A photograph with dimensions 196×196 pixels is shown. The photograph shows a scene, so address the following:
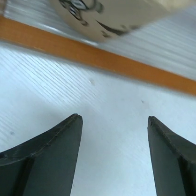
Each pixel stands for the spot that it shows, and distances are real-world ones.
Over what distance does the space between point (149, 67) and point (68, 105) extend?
10.3 centimetres

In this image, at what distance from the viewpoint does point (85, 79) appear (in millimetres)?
234

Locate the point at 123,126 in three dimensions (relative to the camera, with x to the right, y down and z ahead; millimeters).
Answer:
(32, 35, 251)

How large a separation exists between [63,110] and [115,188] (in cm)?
11.7

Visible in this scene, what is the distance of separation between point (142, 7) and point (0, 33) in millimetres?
127

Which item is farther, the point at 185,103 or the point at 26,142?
the point at 185,103

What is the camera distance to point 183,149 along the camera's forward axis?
0.263ft

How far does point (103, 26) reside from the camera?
165 millimetres

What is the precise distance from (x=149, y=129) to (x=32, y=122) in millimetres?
133

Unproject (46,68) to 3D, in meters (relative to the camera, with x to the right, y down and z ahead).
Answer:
(-0.054, -0.031, 0.221)

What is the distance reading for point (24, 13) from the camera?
211mm

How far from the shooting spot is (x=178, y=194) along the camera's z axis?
66 mm

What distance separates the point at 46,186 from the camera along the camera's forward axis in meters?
0.085

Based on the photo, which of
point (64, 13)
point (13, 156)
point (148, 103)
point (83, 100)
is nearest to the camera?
point (13, 156)

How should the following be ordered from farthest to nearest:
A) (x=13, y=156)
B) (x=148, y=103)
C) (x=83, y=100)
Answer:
(x=148, y=103)
(x=83, y=100)
(x=13, y=156)

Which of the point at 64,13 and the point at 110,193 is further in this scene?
the point at 110,193

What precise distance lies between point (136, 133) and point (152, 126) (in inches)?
5.51

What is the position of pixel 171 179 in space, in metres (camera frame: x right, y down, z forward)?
(0.028, 0.032, 0.076)

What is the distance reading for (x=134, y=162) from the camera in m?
0.257

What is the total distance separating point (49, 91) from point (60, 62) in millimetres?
34

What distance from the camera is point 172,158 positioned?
2.93 inches

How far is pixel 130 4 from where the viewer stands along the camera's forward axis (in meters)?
0.119

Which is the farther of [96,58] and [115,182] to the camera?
[115,182]
